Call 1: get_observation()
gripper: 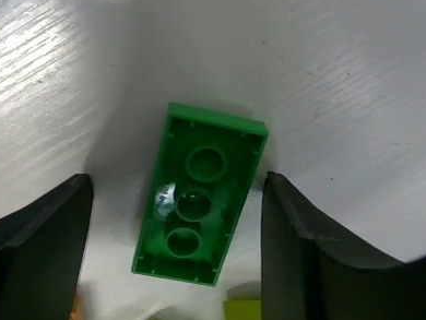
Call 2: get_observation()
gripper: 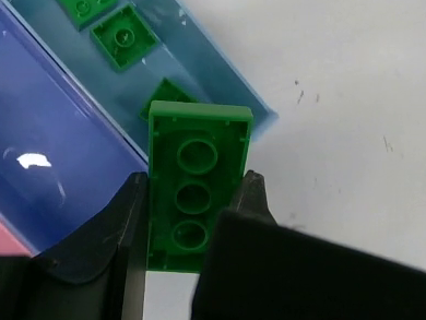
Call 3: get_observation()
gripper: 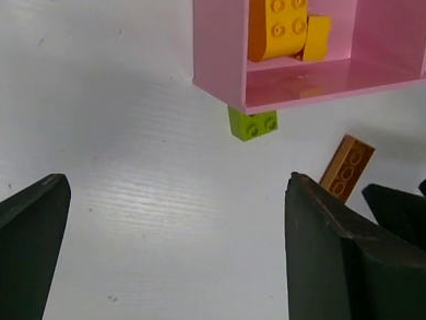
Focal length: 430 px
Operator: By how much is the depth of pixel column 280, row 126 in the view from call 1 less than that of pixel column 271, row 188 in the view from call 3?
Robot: 9.4 inches
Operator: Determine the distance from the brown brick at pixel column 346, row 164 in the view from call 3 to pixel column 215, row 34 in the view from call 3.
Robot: around 8.0 inches
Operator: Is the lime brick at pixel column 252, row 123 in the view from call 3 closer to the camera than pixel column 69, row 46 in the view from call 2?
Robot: no
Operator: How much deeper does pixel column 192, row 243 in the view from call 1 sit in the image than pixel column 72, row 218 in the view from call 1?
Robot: around 1.3 inches
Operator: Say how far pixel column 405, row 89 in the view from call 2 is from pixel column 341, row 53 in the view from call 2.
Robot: around 2.6 inches
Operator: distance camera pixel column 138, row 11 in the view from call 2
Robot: around 11.3 inches
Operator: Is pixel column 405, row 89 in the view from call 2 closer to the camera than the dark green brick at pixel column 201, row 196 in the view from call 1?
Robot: no
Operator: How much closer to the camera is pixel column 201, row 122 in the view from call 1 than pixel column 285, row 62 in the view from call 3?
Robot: 8.2 inches
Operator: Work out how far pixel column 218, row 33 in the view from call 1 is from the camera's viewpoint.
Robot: around 5.1 inches
